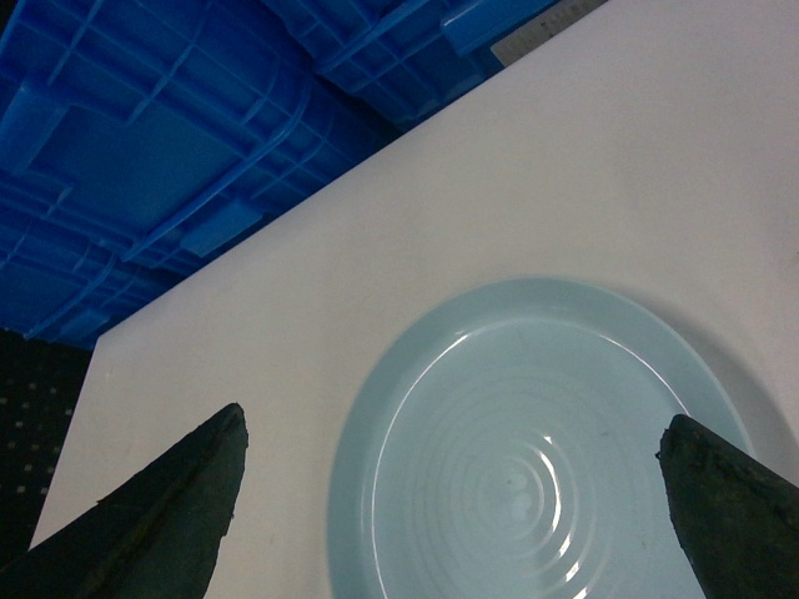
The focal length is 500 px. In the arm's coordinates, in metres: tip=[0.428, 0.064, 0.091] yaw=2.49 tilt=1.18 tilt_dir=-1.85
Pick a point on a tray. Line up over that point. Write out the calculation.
Tray: at (538, 462)
Where the gripper would land: (645, 494)
Error right in the picture: about -0.039 m
Error up in the picture: about 0.016 m
Picture right, in the arm's axes = (cos(yaw), sin(yaw)) = (cos(2.49), sin(2.49)) = (-0.795, 0.606)
Picture up, in the arm's axes = (-sin(yaw), cos(yaw)) = (-0.606, -0.795)
Move = error right * picture right + error up * picture up = -0.039 * (-0.795, 0.606) + 0.016 * (-0.606, -0.795) = (0.021, -0.036) m
Goal = tip + move = (0.428, 0.064) + (0.021, -0.036) = (0.449, 0.028) m
Distance to move = sqrt(0.021^2 + (-0.036)^2) = 0.042 m
Lined up already (within 0.02 m)? 0.042 >= 0.02, so no
